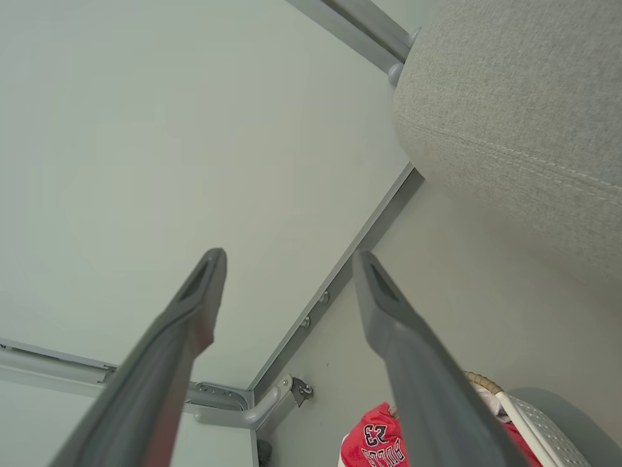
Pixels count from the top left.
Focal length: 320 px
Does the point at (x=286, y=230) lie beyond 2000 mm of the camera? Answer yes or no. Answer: No
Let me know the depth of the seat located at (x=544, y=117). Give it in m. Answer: About 0.214 m
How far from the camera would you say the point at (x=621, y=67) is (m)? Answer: About 0.175 m
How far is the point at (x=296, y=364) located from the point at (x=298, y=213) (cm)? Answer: About 53.2 cm
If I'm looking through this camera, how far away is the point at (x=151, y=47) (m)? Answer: About 0.556 m
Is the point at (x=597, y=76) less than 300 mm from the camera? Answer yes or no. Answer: Yes
